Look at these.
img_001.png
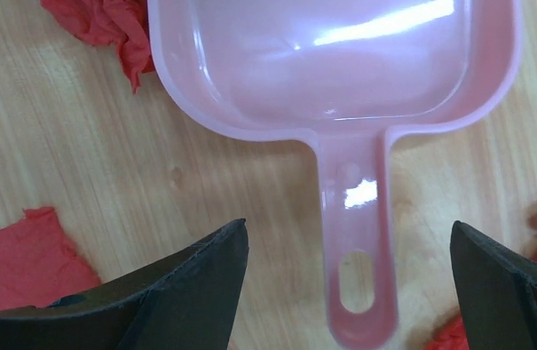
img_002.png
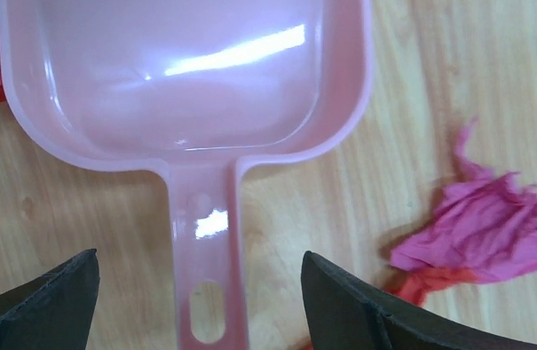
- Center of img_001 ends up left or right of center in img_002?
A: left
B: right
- A
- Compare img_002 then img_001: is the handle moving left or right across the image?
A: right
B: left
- A
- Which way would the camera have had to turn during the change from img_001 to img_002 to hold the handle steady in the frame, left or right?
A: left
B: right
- A
